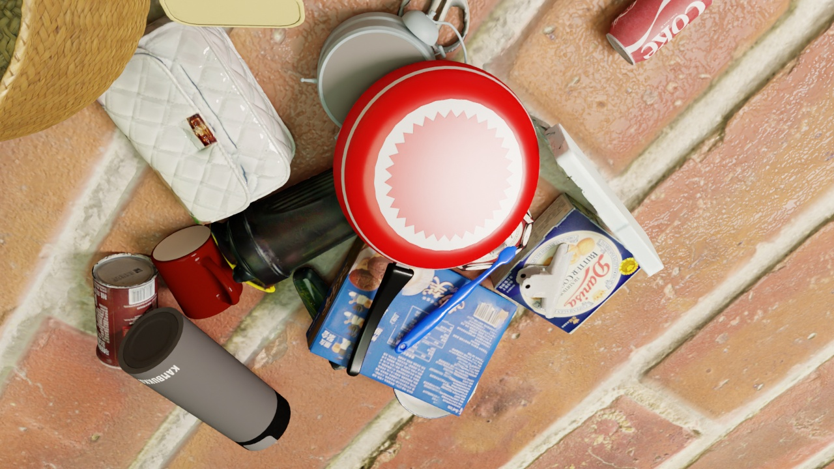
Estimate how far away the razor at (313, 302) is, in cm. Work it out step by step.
Edges: (299, 268), (344, 367)
Actual size across the line of sight ≈ 13.7 cm
Size in pixels = √((344 - 299)² + (367 - 268)²) = 109 px
Focal length ≈ 600 px
Distance = focal length × actual size / size in pixels = 600 × 13.7 / 109 = 75.4 cm
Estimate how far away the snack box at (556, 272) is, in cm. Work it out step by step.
Edges: (598, 223), (524, 307)
Actual size across the line of sight ≈ 14.3 cm
Size in pixels = √((598 - 524)² + (307 - 223)²) = 112 px
Distance = focal length × actual size / size in pixels = 600 × 14.3 / 112 = 76.6 cm
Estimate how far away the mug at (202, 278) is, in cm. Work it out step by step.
Edges: (173, 232), (220, 313)
Actual size across the line of sight ≈ 10.5 cm
Size in pixels = √((220 - 173)² + (313 - 232)²) = 94 px
Distance = focal length × actual size / size in pixels = 600 × 10.5 / 94 = 67.0 cm
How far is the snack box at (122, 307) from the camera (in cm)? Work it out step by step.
Edges: (111, 254), (118, 367)
Actual size across the line of sight ≈ 13.3 cm
Size in pixels = √((118 - 111)² + (367 - 254)²) = 113 px
Distance = focal length × actual size / size in pixels = 600 × 13.3 / 113 = 70.6 cm
